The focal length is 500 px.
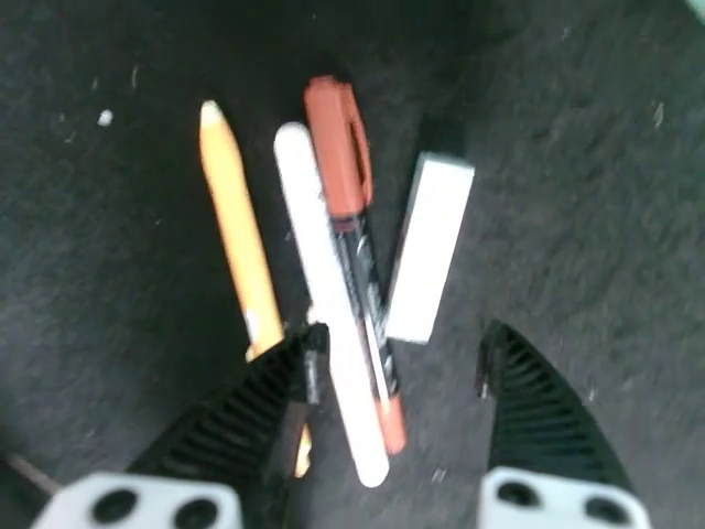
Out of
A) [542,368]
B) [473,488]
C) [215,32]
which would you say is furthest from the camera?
[473,488]

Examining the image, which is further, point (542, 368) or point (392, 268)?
point (392, 268)

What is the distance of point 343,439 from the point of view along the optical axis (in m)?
0.208

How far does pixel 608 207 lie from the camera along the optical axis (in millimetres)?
177

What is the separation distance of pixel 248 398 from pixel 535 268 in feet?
0.402

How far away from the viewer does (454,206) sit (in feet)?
0.554

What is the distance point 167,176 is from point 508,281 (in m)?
0.128

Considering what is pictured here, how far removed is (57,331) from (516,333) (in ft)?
0.554

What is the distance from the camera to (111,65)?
160mm

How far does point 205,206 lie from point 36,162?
58 mm

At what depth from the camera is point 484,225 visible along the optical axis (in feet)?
0.587

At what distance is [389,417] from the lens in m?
0.199

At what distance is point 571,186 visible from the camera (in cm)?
17.4

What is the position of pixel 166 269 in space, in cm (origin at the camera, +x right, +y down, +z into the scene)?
(-7.2, 0.2, 18.3)

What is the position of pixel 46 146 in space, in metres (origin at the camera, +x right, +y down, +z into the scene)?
(-0.107, -0.040, 0.168)

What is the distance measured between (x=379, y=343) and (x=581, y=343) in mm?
79

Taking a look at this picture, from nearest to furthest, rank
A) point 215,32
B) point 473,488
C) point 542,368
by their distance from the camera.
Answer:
1. point 542,368
2. point 215,32
3. point 473,488

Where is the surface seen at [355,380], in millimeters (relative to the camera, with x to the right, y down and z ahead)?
(-3, 45, 192)

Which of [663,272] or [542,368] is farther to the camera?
[663,272]

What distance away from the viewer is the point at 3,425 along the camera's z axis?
8.08 inches

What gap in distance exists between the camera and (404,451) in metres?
0.210

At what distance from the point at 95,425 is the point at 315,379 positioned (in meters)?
0.134
